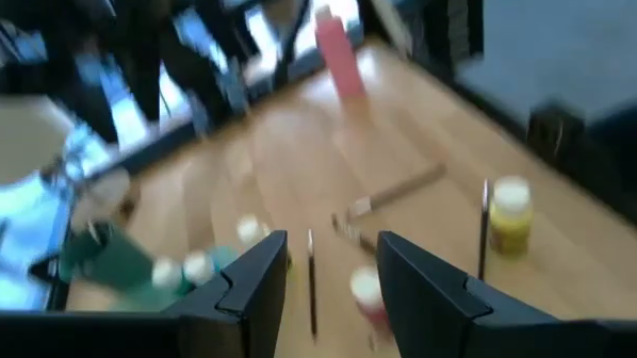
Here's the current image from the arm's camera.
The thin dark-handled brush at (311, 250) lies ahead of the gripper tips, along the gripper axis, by 295 mm.
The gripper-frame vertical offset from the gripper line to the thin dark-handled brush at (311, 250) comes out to 177 mm down.
